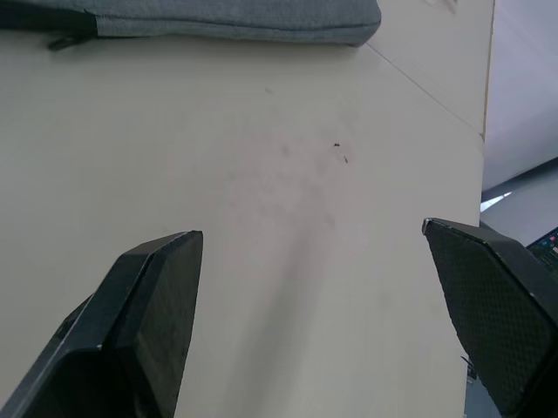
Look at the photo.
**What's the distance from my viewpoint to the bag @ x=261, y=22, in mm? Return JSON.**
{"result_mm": 199}

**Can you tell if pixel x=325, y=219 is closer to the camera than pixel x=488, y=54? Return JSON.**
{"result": true}

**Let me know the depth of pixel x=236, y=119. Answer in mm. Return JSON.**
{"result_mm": 196}

